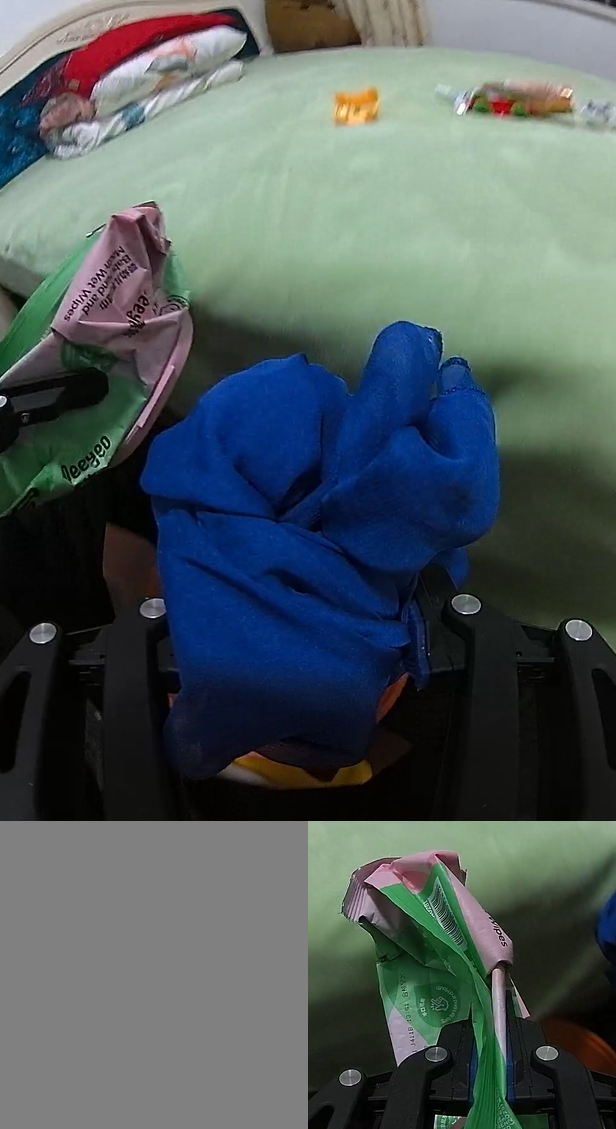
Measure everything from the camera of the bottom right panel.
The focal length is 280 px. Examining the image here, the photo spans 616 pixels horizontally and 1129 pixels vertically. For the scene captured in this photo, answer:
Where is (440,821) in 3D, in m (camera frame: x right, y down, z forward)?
(-0.021, -0.132, 0.214)

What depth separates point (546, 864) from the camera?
0.610 ft

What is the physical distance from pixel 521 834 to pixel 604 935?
105 millimetres

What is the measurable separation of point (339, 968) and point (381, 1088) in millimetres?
118

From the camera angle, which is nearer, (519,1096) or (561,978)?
(519,1096)

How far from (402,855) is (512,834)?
88 mm

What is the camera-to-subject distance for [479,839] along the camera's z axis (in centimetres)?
19.4

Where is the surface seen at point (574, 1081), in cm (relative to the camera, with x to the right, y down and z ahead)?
(3.0, 3.1, 7.0)

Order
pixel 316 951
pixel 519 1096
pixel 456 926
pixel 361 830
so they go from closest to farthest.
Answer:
pixel 519 1096 < pixel 456 926 < pixel 316 951 < pixel 361 830

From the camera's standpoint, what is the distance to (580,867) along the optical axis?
0.19 metres

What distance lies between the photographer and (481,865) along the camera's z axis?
0.18 metres

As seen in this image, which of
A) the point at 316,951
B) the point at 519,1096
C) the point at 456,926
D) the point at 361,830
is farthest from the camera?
the point at 361,830

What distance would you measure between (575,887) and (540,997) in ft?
0.38

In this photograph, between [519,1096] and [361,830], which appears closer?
[519,1096]

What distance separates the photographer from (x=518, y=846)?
0.615ft

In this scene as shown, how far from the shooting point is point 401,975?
14.2 cm

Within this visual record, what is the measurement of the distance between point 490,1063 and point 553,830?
0.649 feet

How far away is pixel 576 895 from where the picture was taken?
20.0 centimetres

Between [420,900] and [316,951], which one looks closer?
[420,900]

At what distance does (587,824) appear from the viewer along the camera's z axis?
0.677ft

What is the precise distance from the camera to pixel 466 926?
11.4cm

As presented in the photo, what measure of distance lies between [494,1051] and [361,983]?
0.12 metres

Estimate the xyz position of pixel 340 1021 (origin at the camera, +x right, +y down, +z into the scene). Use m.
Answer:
(-0.091, 0.037, 0.194)
